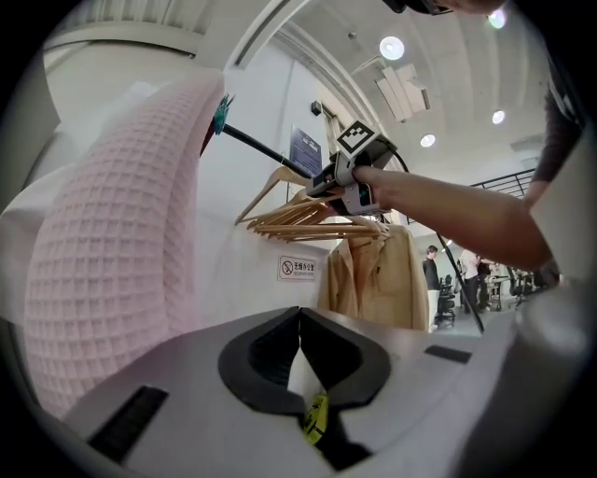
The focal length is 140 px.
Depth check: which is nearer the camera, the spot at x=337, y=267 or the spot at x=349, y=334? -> The spot at x=349, y=334.
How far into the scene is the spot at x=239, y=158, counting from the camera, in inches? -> About 22 in.
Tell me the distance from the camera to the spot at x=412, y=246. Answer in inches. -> About 19 in.
